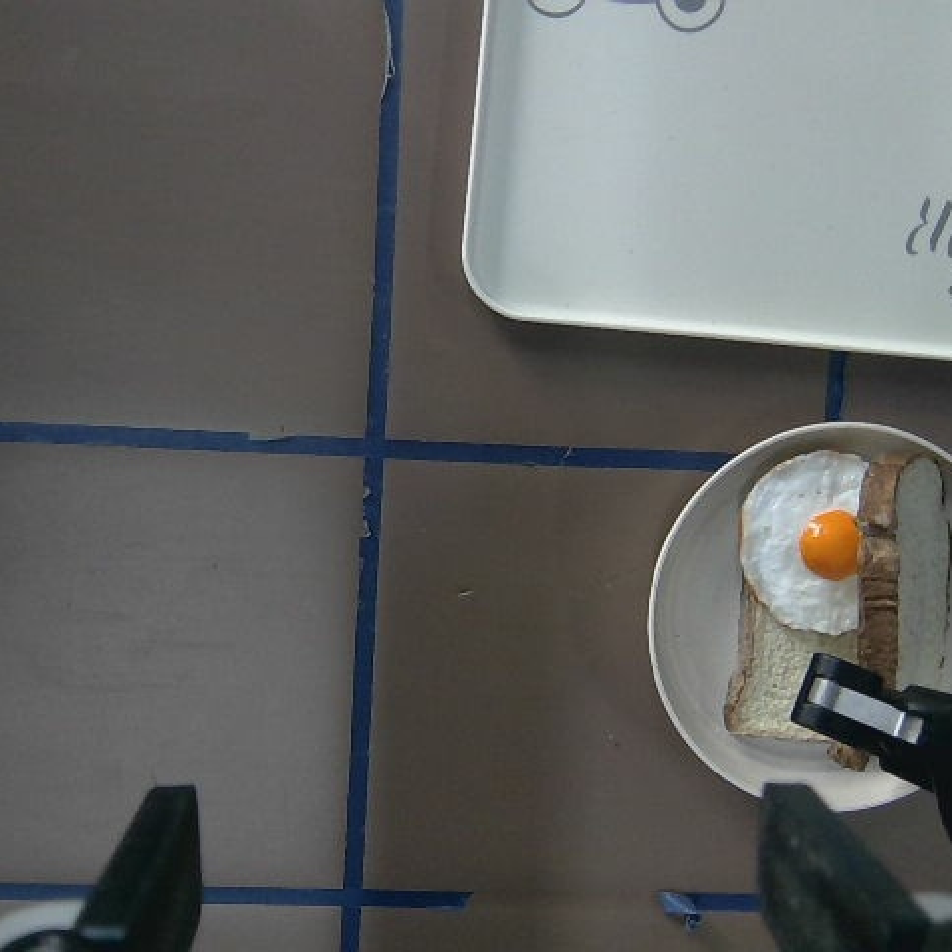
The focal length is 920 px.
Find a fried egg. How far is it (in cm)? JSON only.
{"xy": [798, 530], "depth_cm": 45.5}
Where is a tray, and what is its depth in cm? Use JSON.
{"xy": [744, 169], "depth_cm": 47.1}
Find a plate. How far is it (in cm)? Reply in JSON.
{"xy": [697, 584], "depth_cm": 48.0}
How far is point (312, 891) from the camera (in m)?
0.485
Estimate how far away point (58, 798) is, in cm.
47.5
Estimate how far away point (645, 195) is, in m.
0.469
